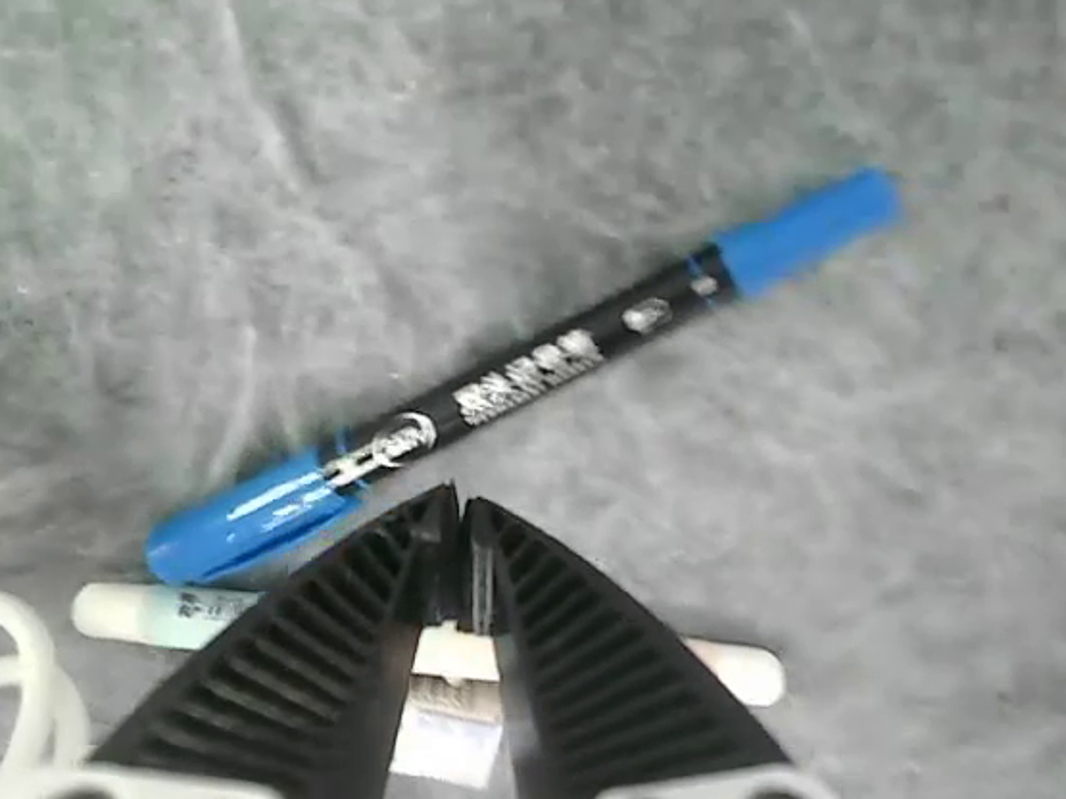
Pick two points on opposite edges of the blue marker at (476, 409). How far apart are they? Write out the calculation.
Physical span ≈ 14.5 cm
Endpoints: (154, 576), (898, 191)
Apparent span = √((898 - 154)² + (576 - 191)²) = 838 px
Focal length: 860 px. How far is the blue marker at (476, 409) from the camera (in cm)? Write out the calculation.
Distance = focal length × physical span / apparent span = 860 × 14.5 / 838 = 14.9 cm
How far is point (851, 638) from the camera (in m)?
0.179
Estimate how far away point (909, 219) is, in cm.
13.9
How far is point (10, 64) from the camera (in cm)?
13.0
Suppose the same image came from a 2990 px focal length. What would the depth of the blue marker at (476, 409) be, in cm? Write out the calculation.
Distance = focal length × physical span / apparent span = 2990 × 14.5 / 838 = 51.7 cm
